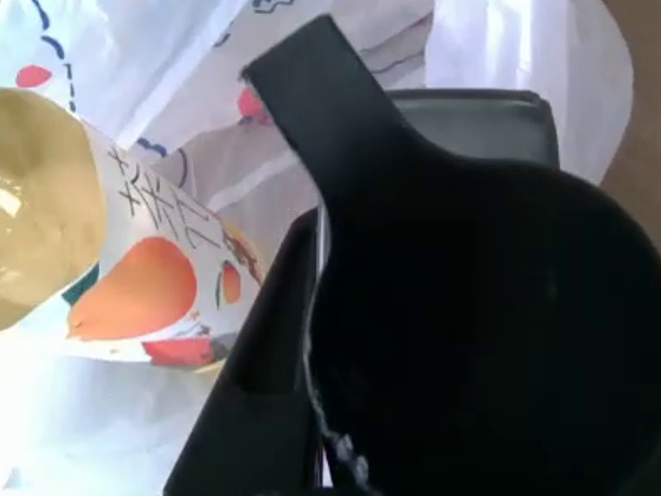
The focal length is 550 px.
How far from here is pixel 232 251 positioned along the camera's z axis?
222 mm

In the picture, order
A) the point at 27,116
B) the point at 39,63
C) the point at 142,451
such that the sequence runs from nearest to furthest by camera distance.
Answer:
the point at 27,116 < the point at 39,63 < the point at 142,451

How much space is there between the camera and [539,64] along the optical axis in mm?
172

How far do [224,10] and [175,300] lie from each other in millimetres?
104

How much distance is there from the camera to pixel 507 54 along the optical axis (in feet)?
0.548

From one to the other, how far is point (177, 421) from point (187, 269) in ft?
0.288

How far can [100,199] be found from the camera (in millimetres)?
153

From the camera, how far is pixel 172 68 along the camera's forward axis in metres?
0.206

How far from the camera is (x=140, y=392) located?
9.55 inches

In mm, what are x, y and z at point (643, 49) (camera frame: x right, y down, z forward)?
(146, -93, 245)

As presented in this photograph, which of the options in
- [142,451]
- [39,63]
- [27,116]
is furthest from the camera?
[142,451]

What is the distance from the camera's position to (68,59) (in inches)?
7.53

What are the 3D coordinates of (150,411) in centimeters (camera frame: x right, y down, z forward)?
(-7.7, 7.0, 24.0)

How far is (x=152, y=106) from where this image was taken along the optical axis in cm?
21.6

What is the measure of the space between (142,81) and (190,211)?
2.03 inches

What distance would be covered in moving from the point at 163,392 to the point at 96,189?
0.392 feet

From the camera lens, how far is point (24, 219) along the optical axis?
0.139 m

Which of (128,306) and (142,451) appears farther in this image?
(142,451)

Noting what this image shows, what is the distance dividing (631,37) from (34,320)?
0.269 metres

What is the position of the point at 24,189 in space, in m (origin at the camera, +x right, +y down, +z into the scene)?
(-0.074, -0.014, 0.139)

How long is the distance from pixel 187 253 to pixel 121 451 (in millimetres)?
108

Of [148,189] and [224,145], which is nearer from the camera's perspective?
[148,189]

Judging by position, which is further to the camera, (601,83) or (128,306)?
(601,83)
